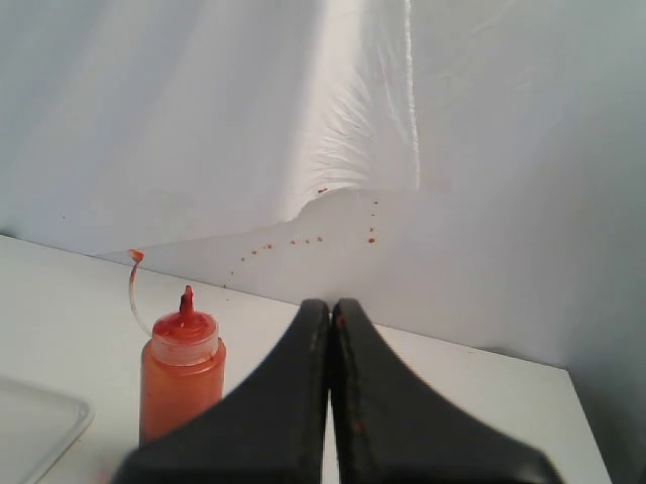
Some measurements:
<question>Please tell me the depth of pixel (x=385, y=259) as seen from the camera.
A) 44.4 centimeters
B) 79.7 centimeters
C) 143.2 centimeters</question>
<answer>B</answer>
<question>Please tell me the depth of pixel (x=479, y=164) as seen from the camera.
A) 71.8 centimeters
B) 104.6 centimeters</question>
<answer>A</answer>
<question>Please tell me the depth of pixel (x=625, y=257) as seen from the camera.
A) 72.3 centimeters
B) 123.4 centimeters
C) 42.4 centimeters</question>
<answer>A</answer>
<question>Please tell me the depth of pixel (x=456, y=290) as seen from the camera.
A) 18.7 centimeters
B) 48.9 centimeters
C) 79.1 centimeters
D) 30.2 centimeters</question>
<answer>C</answer>
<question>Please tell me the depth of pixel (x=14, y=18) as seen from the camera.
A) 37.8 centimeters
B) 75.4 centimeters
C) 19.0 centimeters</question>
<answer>B</answer>
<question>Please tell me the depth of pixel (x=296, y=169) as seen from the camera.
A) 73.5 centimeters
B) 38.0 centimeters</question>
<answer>A</answer>
